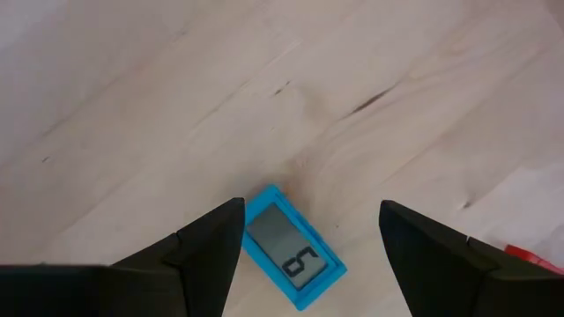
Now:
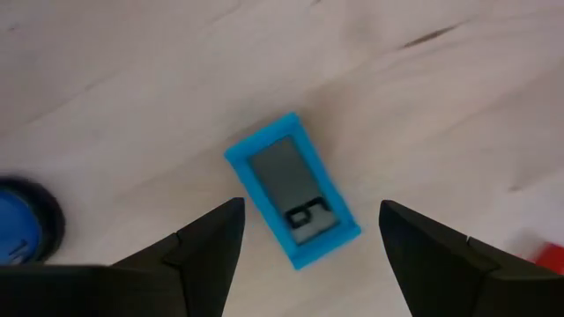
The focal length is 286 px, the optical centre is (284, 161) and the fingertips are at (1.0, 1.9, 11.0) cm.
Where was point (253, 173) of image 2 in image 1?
[251, 239]
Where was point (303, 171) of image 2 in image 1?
[289, 229]
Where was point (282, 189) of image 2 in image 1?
[276, 246]
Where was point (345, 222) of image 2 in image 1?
[333, 263]
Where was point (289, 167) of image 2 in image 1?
[278, 228]
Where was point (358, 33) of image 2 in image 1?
[313, 110]
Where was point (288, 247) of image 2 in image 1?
[290, 294]
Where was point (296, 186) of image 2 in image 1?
[286, 242]
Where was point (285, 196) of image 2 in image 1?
[280, 251]
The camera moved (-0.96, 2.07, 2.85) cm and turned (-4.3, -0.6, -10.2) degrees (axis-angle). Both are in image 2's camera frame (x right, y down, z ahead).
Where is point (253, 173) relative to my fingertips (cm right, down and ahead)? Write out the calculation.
Same point in image 1: (251, 239)
Lens distortion: small
Without the rotation = (251, 239) rotated by (4.3, 0.6, 10.2) degrees = (243, 210)
Disparity in y = 210 - 173 = 37 px
Pixels from centre = 210 - 161 = 49 px
Depth = (focal length * move down - pixels from centre * move ahead) / disparity = (286 * 2.07 - 49 * 2.85) / 37 = (592.02 - 139.65) / 37 = 452.37 / 37 = 12.2 cm
Right of the camera = (x - centre x) * depth / focal length = (253 - 284) * 12.2 / 286 = -1.3 cm
Down from the camera = (y - centre y) * depth / focal length = (173 - 161) * 12.2 / 286 = 0.5 cm
Offset = (right, down, depth) - fingertips = (-1.3, 0.5, 12.2) - (1.0, 1.9, 11.0) = (-2.3, -1.4, 1.2) cm
Would closing now pinch that exact spot? no
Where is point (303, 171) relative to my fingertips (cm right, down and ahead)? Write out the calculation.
Same point in image 1: (289, 229)
Lens distortion: small
Without the rotation = (289, 229) rotated by (4.3, 0.6, 10.2) degrees = (282, 207)
Disparity in y = 207 - 171 = 36 px
Pixels from centre = 207 - 161 = 46 px
Depth = (focal length * move down - pixels from centre * move ahead) / disparity = (286 * 2.07 - 46 * 2.85) / 36 = (592.02 - 131.1) / 36 = 460.92 / 36 = 12.8 cm
Right of the camera = (x - centre x) * depth / focal length = (303 - 284) * 12.8 / 286 = 0.9 cm
Down from the camera = (y - centre y) * depth / focal length = (171 - 161) * 12.8 / 286 = 0.4 cm
Offset = (right, down, depth) - fingertips = (0.9, 0.4, 12.8) - (1.0, 1.9, 11.0) = (-0.1, -1.5, 1.8) cm
Would closing now pinch that exact spot? no
